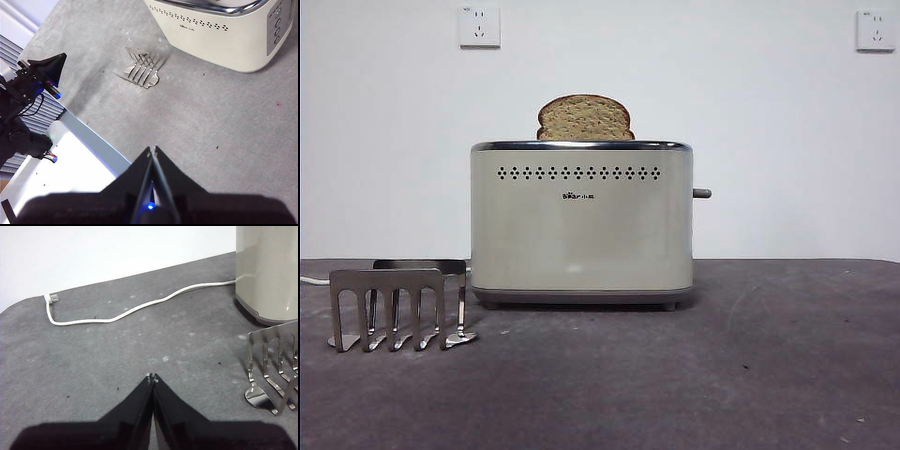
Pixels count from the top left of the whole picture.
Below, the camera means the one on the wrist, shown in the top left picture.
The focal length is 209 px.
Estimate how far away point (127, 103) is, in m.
0.529
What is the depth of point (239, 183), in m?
0.362
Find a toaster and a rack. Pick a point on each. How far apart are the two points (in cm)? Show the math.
Toaster: at (228, 28), depth ≈ 30.7 cm
Rack: at (142, 69), depth ≈ 54.5 cm
Gap across the image ≈ 13.8 cm
Depth gap = 54.5 - 30.7 = 23.8 cm
Straight-line distance = sqrt(gap across the image^2 + depth gap^2) = sqrt(13.8^2 + 23.8^2) = 27.5 cm
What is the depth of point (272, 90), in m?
0.390
